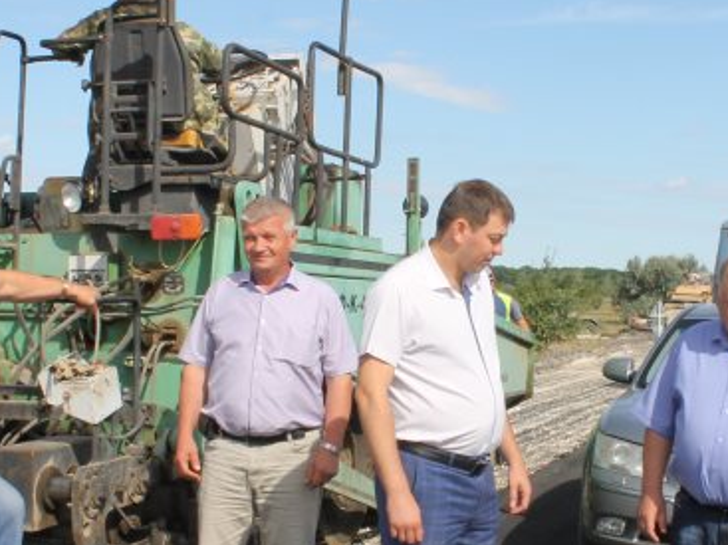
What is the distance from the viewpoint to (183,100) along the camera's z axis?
667cm

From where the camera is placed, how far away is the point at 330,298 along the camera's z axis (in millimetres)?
5772

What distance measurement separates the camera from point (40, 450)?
5555mm

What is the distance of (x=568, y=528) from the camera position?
32.7ft

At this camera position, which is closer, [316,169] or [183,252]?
[183,252]

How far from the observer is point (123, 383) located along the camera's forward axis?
658 centimetres

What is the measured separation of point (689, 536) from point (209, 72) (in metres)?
3.67

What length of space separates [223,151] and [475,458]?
266 centimetres

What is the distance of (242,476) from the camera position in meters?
5.63

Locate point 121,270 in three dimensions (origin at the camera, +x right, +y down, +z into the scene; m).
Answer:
(-1.15, -0.01, 6.77)

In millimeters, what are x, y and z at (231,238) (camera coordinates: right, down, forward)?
(-618, -156, 6655)

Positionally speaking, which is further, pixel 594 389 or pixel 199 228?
pixel 594 389

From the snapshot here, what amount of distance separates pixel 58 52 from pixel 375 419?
14.1 feet

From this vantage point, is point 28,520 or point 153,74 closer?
point 28,520

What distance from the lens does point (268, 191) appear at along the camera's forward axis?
7.57 meters

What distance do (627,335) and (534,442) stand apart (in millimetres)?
30486

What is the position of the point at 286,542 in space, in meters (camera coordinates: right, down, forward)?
(-0.31, 1.07, 5.61)

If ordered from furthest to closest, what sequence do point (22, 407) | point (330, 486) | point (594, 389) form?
1. point (594, 389)
2. point (330, 486)
3. point (22, 407)

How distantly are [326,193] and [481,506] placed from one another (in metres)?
4.00

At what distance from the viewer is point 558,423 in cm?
1713

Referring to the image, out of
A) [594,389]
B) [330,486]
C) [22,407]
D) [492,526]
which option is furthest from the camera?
[594,389]

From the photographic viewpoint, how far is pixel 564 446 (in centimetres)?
1445

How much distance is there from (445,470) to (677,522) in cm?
103
